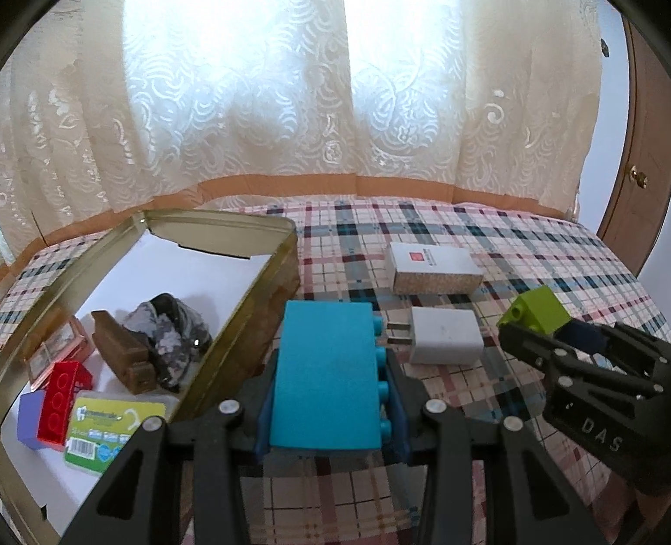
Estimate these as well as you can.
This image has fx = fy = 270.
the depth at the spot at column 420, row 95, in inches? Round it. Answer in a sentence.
The spot at column 420, row 95 sits 10 in from the camera.
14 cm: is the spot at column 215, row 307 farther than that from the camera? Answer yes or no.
yes
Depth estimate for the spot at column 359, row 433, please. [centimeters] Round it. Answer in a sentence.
Seen from the camera, the spot at column 359, row 433 lies at a depth of 8 cm.
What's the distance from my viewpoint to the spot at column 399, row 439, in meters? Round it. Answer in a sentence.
The depth of the spot at column 399, row 439 is 0.07 m.
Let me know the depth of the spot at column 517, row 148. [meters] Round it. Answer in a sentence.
Looking through the camera, the spot at column 517, row 148 is about 0.31 m away.
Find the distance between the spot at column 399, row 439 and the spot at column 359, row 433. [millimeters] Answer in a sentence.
The segment joining the spot at column 399, row 439 and the spot at column 359, row 433 has a length of 14 mm.
